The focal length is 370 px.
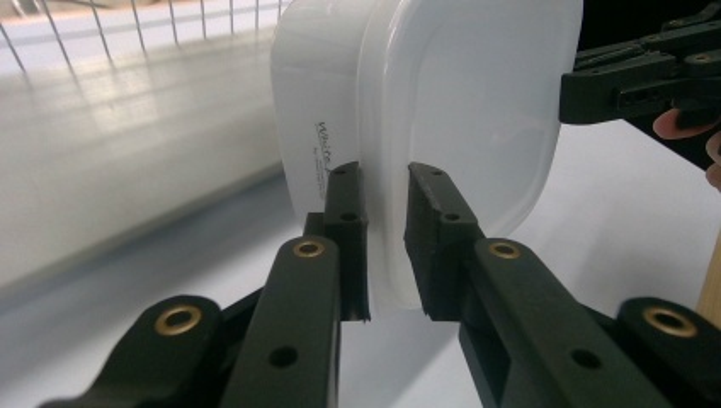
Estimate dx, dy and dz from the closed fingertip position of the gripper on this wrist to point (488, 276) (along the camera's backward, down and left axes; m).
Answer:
(0.043, 0.007, -0.014)

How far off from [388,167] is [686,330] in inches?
3.03

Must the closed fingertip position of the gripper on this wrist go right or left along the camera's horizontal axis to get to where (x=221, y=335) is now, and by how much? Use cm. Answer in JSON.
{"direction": "left", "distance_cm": 3.4}

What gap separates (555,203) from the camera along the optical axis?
30.6 centimetres

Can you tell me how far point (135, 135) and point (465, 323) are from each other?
0.230 meters

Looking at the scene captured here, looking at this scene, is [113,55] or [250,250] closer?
[250,250]

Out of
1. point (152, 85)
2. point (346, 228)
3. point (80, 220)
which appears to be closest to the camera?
point (346, 228)

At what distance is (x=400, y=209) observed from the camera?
12.6cm

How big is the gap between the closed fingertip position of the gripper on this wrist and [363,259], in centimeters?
3.2

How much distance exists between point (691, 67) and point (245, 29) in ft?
1.052

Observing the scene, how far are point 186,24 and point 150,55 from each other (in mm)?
69

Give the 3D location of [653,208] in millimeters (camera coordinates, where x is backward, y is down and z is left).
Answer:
(-335, 5, -271)

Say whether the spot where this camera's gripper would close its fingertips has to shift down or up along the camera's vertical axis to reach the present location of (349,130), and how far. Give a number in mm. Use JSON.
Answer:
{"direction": "up", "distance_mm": 33}

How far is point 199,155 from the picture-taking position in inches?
9.10

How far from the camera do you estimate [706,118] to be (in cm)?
16.4

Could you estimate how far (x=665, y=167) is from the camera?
1.247 feet

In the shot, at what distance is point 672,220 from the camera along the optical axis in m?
0.329

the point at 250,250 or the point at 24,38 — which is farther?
the point at 24,38

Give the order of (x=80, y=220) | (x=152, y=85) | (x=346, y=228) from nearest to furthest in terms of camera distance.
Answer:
(x=346, y=228), (x=80, y=220), (x=152, y=85)

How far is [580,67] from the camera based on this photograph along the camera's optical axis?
0.546ft

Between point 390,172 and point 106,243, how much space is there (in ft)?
0.521

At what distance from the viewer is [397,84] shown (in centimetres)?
10.6

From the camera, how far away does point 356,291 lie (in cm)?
8.3

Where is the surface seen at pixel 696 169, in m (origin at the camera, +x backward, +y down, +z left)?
(-0.392, -0.037, -0.362)

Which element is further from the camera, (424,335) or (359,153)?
(424,335)

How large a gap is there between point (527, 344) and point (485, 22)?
0.381 feet

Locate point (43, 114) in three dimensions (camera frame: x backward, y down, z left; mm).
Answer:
(-223, -54, 193)
